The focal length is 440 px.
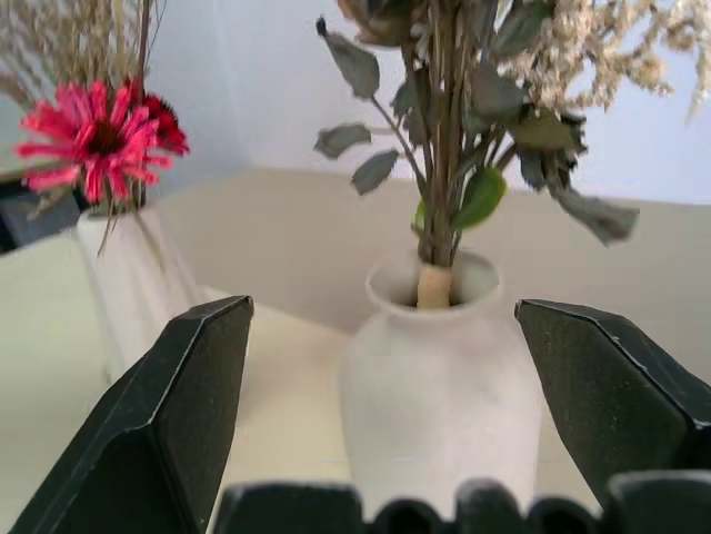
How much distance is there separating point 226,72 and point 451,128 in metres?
0.89

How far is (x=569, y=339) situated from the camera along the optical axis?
0.08 m

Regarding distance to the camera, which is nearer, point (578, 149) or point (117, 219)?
point (578, 149)

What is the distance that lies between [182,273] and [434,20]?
19.9 cm

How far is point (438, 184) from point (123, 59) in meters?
0.17

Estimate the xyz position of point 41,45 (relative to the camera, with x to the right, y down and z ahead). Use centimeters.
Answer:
(-14.4, -10.3, 20.3)

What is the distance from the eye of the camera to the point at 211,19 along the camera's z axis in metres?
0.87

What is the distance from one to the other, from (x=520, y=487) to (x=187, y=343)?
0.15m

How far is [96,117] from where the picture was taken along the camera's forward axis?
204 millimetres

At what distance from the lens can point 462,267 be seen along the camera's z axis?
170 mm

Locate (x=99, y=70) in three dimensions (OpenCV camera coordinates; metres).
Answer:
(-0.122, -0.095, 0.212)

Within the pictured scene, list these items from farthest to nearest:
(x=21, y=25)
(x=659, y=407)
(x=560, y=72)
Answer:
(x=21, y=25) → (x=560, y=72) → (x=659, y=407)

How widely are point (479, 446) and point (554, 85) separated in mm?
117

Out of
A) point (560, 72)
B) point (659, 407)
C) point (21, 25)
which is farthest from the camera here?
point (21, 25)

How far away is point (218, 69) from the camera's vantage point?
911 mm

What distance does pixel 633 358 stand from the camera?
0.220ft

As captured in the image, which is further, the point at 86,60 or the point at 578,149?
the point at 86,60

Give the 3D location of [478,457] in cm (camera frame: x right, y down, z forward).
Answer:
(4.3, 6.5, 14.8)

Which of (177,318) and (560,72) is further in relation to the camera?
(560,72)

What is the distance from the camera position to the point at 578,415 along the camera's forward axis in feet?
0.26

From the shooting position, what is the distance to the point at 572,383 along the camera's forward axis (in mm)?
82

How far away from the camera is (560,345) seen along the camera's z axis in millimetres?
86

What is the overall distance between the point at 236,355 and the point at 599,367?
0.07 meters
